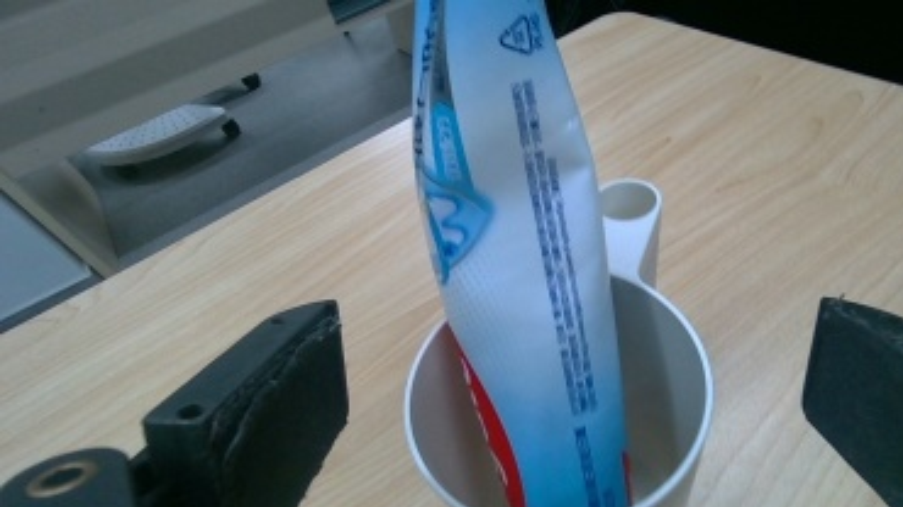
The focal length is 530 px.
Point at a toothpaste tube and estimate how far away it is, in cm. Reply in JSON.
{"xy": [501, 147], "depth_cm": 11.2}
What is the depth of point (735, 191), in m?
0.306
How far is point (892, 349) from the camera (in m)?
0.074
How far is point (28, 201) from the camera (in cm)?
114.3
